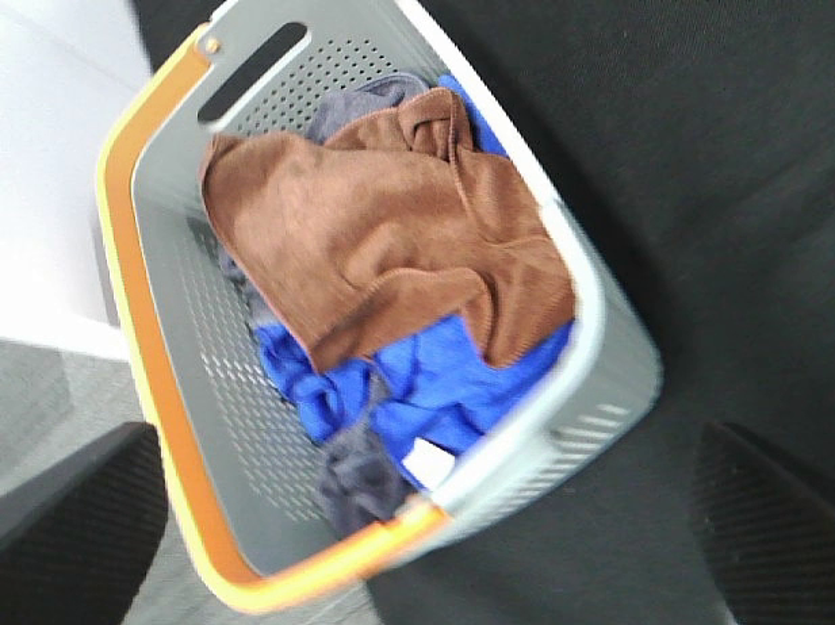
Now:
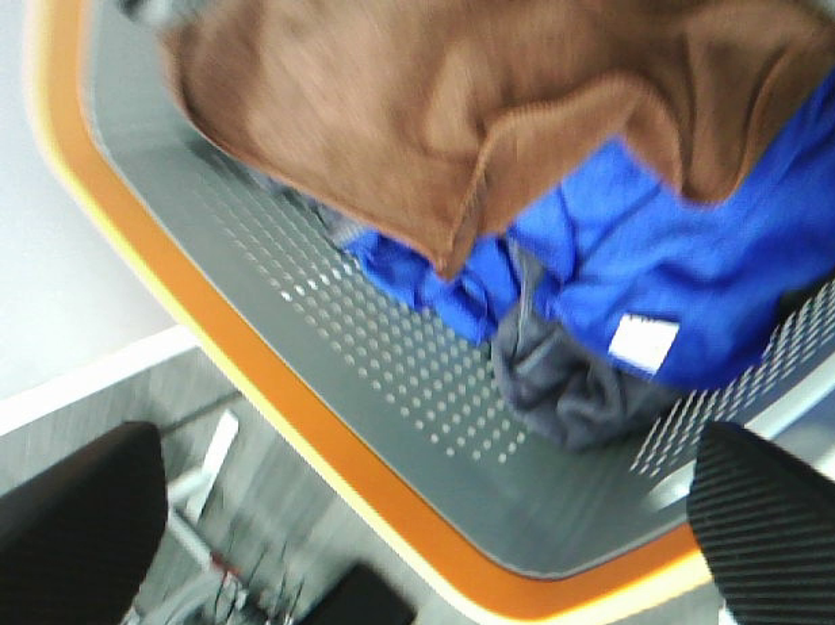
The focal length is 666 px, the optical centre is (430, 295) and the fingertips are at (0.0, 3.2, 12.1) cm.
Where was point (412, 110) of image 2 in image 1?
[345, 245]
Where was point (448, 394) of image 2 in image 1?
[275, 459]
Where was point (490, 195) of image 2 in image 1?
[371, 321]
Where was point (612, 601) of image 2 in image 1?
[305, 576]
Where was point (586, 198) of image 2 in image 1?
[430, 350]
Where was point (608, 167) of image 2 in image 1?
[450, 332]
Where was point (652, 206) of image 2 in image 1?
[466, 364]
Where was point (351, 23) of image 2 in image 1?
[332, 179]
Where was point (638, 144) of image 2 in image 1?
[471, 320]
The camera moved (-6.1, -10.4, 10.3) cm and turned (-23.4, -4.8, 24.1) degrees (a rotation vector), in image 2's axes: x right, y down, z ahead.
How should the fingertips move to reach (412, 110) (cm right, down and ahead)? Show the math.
Same point in image 1: (345, 245)
Lens distortion: small
Corrected for the turn = (345, 245) rotated by (23.4, 4.8, -24.1) degrees = (319, -10)
Disparity in y = -10 − 110 = -120 px
Pixels from centre = -10 − 295 = -305 px
Depth = (focal length × move down − pixels from centre × move ahead) ÷ disparity = (666 × (-10.4) − (-305) × 10.3) ÷ (-120) = (-6926.4 − (-3141.5)) ÷ (-120) = -3784.9 ÷ (-120) = 31.5 cm
Right of the camera = (x − centre x) × depth ÷ focal length = (412 − 430) × 31.5 ÷ 666 = -0.9 cm
Down from the camera = (y − centre y) × depth ÷ focal length = (110 − 295) × 31.5 ÷ 666 = -8.8 cm
From the fingertips = (right, down, depth) − fingertips = (-0.9, -8.8, 31.5) − (0.0, 3.2, 12.1) = (-0.9, -12.0, 19.4) cm
Is that point where the fingertips would close? no
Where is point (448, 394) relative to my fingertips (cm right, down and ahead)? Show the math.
Same point in image 1: (275, 459)
Lens distortion: small
Corrected for the turn = (275, 459) rotated by (23.4, 4.8, -24.1) degrees = (357, 226)
Disparity in y = 226 − 394 = -168 px
Pixels from centre = 226 − 295 = -69 px
Depth = (focal length × move down − pixels from centre × move ahead) ÷ disparity = (666 × (-10.4) − (-69) × 10.3) ÷ (-168) = (-6926.4 − (-710.7)) ÷ (-168) = -6215.7 ÷ (-168) = 37.0 cm
Right of the camera = (x − centre x) × depth ÷ focal length = (448 − 430) × 37.0 ÷ 666 = 1.0 cm
Down from the camera = (y − centre y) × depth ÷ focal length = (394 − 295) × 37.0 ÷ 666 = 5.5 cm
From the fingertips = (right, down, depth) − fingertips = (1.0, 5.5, 37.0) − (0.0, 3.2, 12.1) = (1.0, 2.3, 24.9) cm
Is that point where the fingertips would close? no
